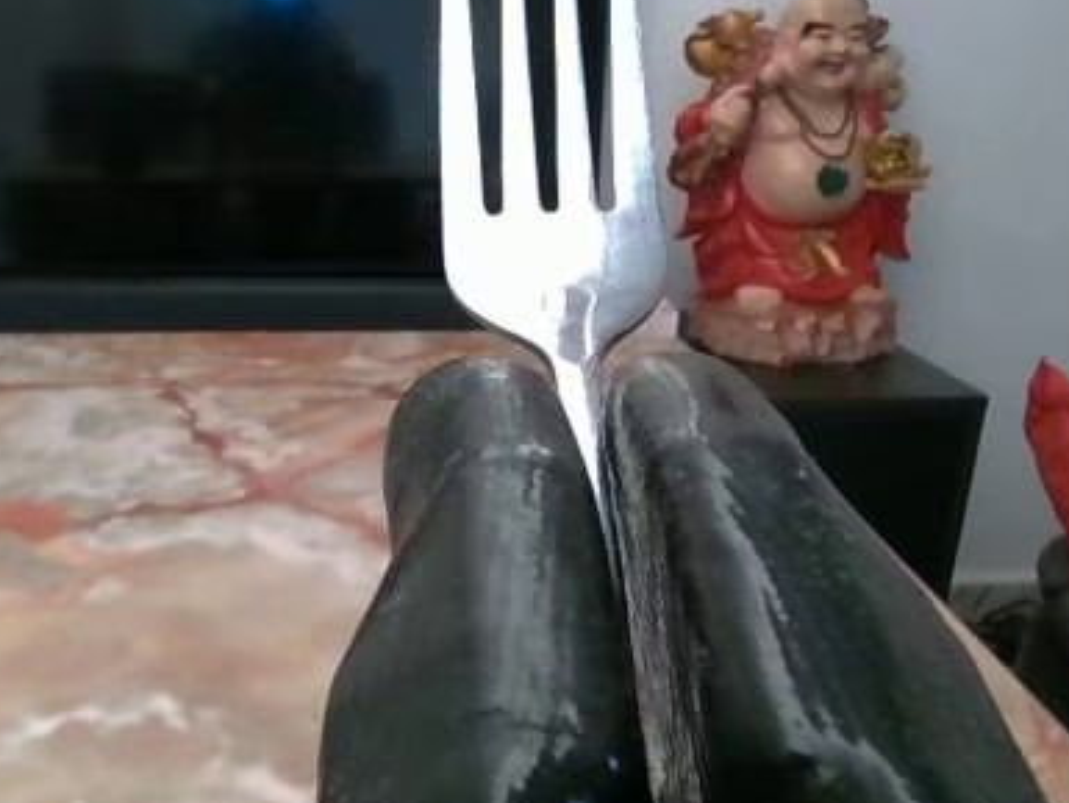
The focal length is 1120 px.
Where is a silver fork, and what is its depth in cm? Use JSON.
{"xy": [565, 276], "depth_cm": 11.7}
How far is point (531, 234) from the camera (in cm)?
12.0
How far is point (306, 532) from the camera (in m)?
0.538
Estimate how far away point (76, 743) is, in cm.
37.7
